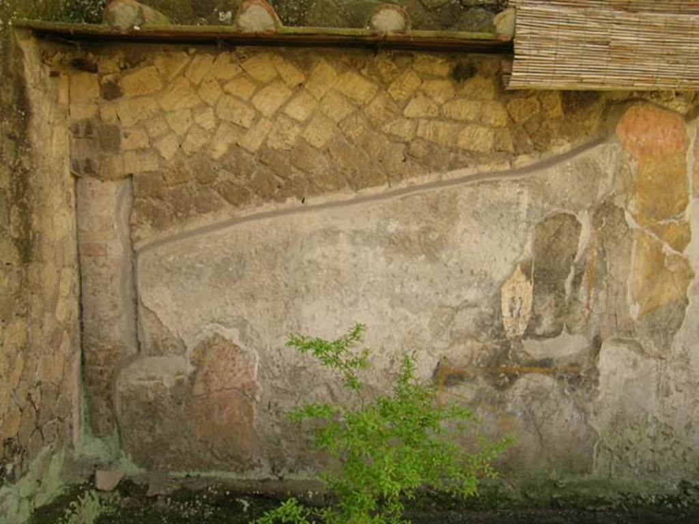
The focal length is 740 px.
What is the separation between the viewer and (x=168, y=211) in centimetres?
321

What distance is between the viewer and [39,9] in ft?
9.19

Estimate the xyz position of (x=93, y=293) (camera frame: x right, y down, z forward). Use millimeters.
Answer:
(-1133, 137, 3252)

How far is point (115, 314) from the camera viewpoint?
10.7 ft

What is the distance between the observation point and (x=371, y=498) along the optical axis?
246 cm

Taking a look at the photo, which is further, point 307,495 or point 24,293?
point 307,495

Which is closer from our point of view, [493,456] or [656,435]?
[493,456]

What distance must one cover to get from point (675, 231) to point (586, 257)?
0.41 m

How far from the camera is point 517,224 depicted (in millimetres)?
3248

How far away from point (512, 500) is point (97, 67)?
263 cm

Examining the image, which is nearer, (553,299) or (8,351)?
(8,351)

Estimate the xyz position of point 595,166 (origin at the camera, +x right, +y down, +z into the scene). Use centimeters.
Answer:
(108, -42, 322)

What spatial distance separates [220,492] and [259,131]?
161 centimetres

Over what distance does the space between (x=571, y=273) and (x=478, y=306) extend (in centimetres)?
44

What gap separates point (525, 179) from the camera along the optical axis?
3227 mm

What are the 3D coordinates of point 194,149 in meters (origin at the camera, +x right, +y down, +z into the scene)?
(-0.67, -0.48, 3.17)

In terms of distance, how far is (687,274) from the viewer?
10.9ft

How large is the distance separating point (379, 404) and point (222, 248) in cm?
98

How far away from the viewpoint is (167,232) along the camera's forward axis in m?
3.22

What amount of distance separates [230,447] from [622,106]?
2308 mm

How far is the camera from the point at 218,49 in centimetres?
308
